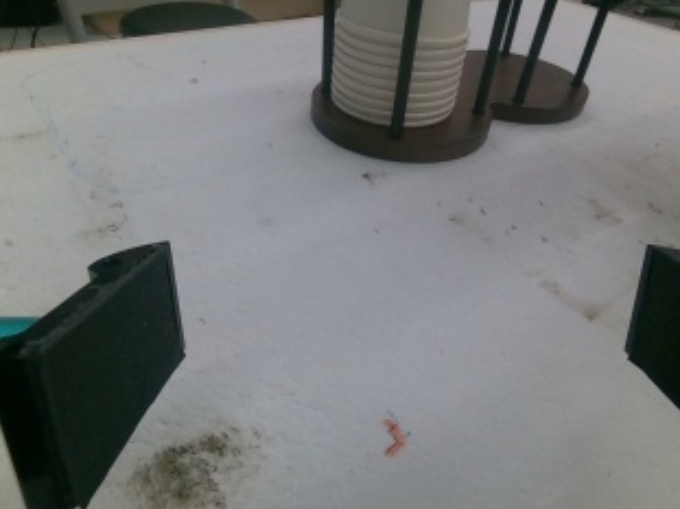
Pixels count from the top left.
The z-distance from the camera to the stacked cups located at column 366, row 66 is 240 millimetres.
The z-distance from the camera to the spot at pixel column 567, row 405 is 142 millimetres.
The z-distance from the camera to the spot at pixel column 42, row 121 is 260 millimetres.
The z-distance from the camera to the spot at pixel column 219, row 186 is 220 millimetres.
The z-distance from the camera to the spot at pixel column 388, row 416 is 137 millimetres.
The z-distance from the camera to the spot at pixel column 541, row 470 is 126 millimetres.
